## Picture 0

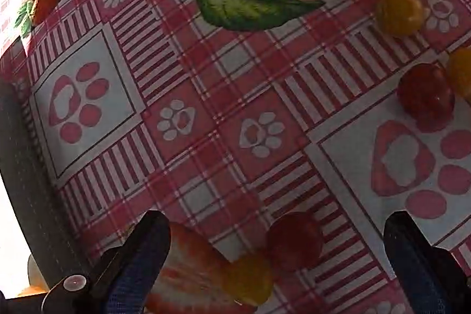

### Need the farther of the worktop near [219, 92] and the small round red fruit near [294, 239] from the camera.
The worktop is further.

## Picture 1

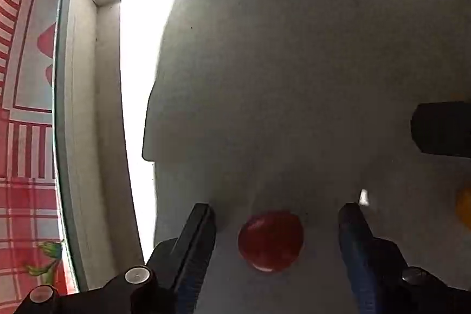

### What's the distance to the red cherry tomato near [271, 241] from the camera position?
About 111 mm.

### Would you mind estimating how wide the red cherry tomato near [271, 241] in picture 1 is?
About 24 mm, judging by the image.

